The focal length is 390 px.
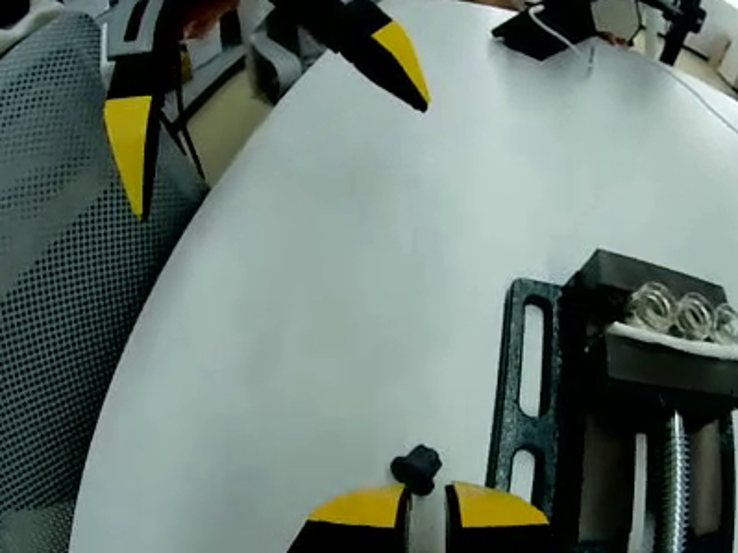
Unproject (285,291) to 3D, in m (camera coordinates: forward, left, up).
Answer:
(0.190, 0.041, -0.007)

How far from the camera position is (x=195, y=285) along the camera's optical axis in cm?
19.4

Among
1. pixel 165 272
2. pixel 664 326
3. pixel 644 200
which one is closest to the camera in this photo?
pixel 664 326

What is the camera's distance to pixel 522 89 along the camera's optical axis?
30.7 cm

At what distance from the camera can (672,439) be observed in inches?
4.16

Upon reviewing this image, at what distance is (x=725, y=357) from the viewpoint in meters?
0.111

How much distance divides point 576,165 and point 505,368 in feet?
0.569

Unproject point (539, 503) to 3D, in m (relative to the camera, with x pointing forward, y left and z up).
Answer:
(0.125, -0.065, -0.090)

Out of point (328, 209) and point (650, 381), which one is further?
point (328, 209)

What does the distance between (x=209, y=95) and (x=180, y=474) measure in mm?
1916

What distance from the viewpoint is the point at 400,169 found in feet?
0.784

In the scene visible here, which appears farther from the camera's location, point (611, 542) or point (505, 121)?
point (505, 121)

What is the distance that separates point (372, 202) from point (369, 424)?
124mm

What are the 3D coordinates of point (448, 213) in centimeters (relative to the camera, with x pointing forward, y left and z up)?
(21.7, -4.4, 3.6)

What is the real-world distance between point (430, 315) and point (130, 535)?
17.8 centimetres

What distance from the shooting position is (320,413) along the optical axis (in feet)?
0.511

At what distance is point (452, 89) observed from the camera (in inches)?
11.82

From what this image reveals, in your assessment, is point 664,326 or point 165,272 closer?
point 664,326

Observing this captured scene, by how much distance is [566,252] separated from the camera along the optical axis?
201 mm

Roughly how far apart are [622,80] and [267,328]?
1.505 ft

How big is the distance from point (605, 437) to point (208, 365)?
6.79 inches

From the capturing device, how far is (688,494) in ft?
0.324

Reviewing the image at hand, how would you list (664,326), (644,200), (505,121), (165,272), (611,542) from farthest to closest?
(505,121)
(644,200)
(165,272)
(664,326)
(611,542)
